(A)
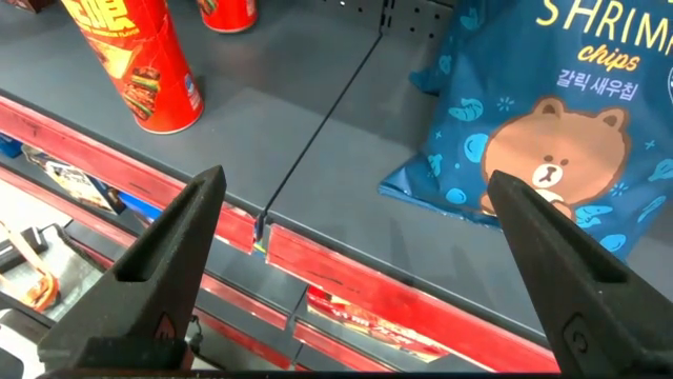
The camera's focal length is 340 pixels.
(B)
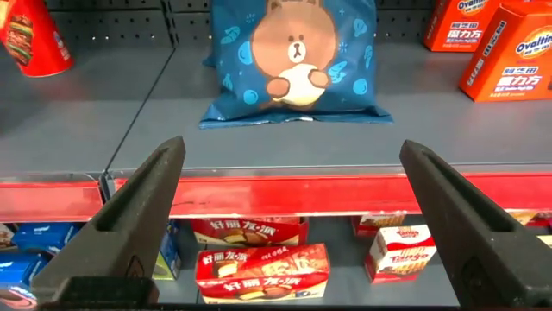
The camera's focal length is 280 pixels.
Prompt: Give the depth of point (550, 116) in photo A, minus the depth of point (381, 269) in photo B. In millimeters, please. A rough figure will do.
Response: -329

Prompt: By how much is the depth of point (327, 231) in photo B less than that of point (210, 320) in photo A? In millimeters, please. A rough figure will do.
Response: 354

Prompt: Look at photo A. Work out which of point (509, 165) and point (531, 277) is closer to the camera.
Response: point (531, 277)

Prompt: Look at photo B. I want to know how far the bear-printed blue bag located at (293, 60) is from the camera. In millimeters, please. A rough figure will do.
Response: 273

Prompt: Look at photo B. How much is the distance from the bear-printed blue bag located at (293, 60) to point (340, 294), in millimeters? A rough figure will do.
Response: 483

